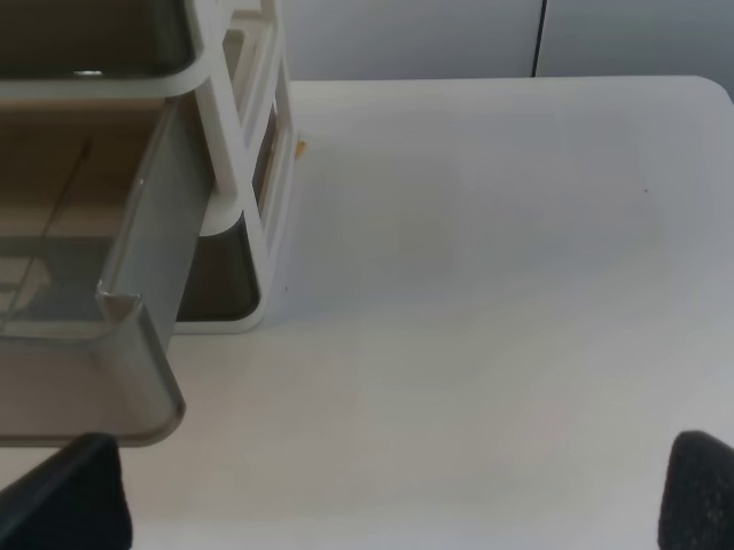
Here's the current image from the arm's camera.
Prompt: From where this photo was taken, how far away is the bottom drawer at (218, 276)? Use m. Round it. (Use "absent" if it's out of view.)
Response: 0.44 meters

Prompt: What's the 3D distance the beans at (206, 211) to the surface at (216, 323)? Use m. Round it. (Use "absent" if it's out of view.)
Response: absent

